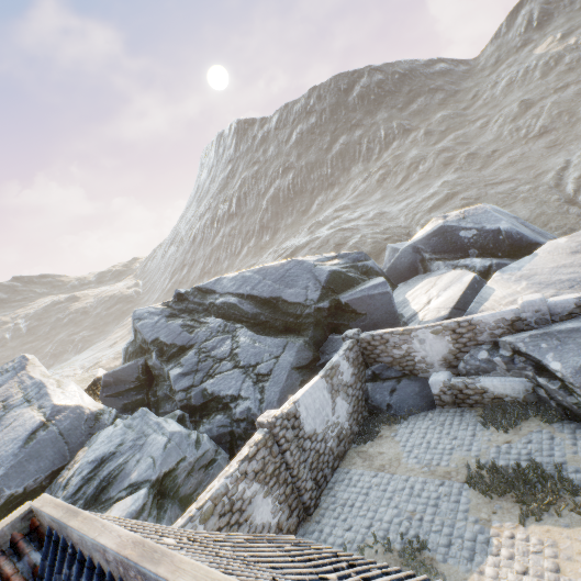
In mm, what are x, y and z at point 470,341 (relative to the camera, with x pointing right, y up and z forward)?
(6384, -1825, 12442)

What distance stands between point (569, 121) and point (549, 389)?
51.3 m

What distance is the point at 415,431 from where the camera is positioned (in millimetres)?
12079

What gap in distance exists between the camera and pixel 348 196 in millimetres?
70248

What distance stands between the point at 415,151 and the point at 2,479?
7149 cm

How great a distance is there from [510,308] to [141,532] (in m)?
12.2

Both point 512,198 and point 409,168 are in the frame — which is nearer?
point 512,198

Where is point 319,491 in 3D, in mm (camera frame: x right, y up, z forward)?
(896, -6327, 10661)

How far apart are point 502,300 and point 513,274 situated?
233 cm

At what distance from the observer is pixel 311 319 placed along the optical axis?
1692 centimetres

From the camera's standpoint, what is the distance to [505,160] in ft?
154

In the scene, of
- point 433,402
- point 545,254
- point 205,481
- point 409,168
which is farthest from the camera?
point 409,168

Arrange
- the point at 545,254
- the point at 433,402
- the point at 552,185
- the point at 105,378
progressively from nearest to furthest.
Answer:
the point at 433,402 → the point at 545,254 → the point at 105,378 → the point at 552,185

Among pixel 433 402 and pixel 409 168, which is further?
pixel 409 168

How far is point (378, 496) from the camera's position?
32.2 ft

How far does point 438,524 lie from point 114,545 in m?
8.58

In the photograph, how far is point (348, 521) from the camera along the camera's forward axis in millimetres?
9357

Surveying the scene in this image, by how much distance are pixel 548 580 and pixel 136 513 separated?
386 inches

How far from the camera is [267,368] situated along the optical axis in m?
14.6

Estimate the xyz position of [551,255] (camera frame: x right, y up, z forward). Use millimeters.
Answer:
(11535, 1501, 15773)

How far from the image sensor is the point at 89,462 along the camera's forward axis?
12.1 meters

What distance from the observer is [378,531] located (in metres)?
8.73

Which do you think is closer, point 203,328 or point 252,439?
point 252,439
